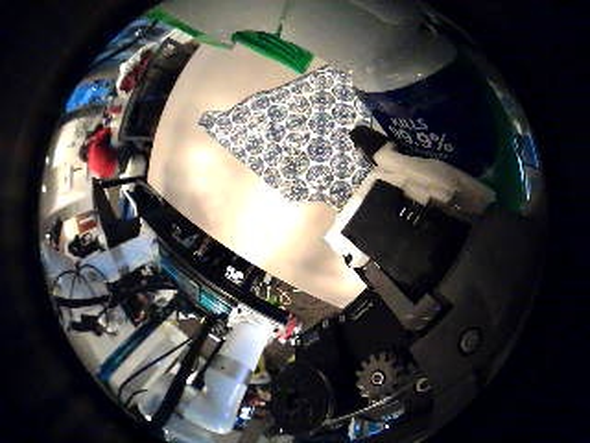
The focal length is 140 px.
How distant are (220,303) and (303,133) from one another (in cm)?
47.2

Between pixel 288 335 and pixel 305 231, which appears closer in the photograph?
pixel 305 231

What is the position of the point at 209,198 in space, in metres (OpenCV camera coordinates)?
(-0.209, -0.051, 0.318)

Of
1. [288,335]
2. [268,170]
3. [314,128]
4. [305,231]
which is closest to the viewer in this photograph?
[314,128]

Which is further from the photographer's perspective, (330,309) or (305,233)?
(330,309)

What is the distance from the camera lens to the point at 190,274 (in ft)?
1.109

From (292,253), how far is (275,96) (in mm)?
328

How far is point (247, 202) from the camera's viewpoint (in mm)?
297

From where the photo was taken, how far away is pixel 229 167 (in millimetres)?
286

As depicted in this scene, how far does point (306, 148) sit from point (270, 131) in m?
0.080

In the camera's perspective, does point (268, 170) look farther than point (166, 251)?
No

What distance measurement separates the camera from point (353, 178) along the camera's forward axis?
0.206 meters

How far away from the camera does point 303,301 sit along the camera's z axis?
1.215m

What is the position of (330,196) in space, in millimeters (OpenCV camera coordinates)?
(59, -34, 211)

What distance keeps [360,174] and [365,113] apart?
10.6 cm

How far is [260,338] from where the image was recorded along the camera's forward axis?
28.7 centimetres

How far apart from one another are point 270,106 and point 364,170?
20.7 centimetres

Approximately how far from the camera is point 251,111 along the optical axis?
0.715ft

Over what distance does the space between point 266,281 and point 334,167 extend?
714 mm

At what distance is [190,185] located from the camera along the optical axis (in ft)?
1.056

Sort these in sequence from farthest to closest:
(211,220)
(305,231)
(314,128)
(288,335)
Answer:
(288,335), (211,220), (305,231), (314,128)

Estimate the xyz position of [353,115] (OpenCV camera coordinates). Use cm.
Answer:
(9.6, -16.6, 18.1)

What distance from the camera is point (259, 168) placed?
247 millimetres
